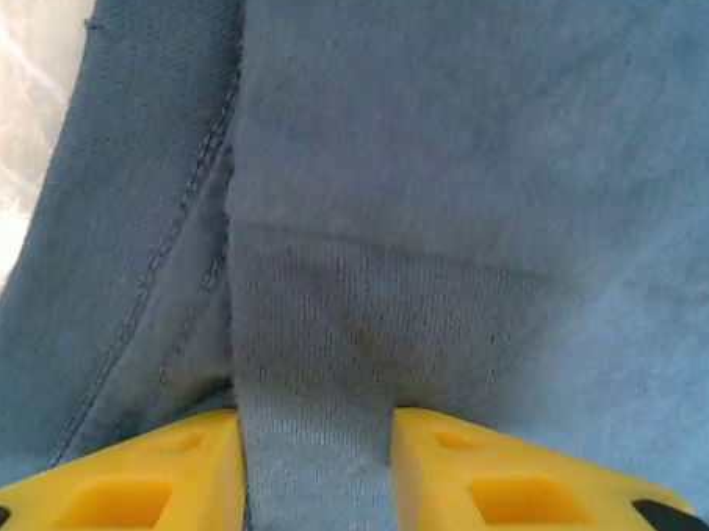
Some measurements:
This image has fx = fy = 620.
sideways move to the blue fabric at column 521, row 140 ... 2.6 centimetres right.
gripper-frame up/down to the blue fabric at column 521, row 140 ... 4.6 centimetres up.
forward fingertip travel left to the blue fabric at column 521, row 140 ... 0.6 centimetres.
